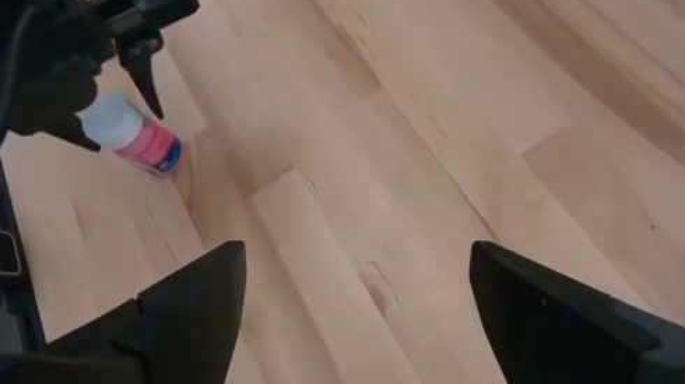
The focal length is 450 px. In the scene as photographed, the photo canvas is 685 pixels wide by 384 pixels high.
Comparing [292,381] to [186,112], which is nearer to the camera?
[292,381]

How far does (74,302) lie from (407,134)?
297mm

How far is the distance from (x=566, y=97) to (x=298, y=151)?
0.201m

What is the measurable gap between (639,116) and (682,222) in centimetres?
7.6

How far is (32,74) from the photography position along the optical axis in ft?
0.733

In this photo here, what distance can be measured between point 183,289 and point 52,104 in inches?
8.85

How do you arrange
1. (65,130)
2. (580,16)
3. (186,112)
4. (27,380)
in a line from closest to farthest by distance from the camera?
(27,380)
(65,130)
(580,16)
(186,112)

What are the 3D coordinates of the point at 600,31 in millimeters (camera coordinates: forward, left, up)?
(341, -191, 119)

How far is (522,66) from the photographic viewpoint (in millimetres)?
345

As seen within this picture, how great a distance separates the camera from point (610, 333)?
66 millimetres

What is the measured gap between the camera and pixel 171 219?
14.33 inches

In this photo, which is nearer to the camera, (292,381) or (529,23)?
(292,381)

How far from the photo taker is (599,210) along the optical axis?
11.93 inches

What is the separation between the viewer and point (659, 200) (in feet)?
0.977

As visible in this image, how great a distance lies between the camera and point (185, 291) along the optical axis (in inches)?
3.01

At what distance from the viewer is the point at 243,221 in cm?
35.1

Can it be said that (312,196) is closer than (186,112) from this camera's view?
Yes

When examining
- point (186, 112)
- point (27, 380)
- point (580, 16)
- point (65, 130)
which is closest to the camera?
point (27, 380)

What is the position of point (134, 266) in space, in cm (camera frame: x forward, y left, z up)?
(35.8, 16.7, -5.9)

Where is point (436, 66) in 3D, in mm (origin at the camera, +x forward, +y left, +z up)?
(359, -74, 99)

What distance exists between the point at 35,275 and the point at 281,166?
232mm

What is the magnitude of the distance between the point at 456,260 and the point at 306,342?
116mm

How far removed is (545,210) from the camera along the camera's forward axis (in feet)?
1.015
